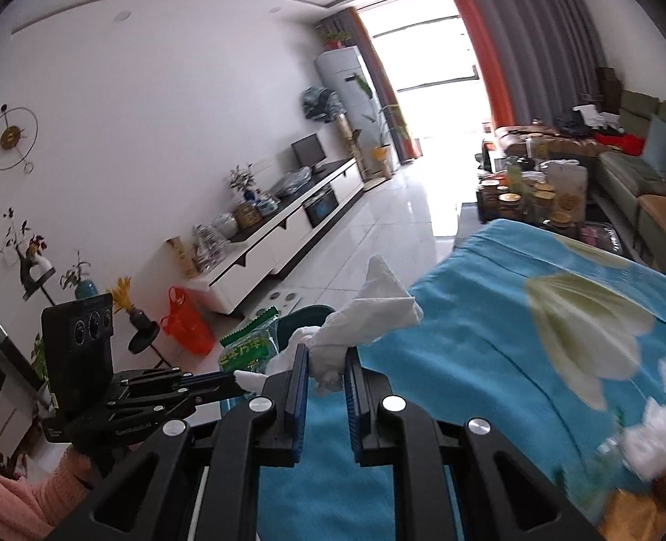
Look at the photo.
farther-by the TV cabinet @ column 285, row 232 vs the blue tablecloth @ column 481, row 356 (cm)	179.5
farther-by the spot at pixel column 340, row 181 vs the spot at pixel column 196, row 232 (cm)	90.1
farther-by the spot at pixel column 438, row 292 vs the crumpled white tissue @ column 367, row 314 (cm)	17.1
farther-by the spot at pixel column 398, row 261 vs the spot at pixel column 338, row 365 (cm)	158.5
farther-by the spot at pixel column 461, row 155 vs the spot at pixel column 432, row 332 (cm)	289.0
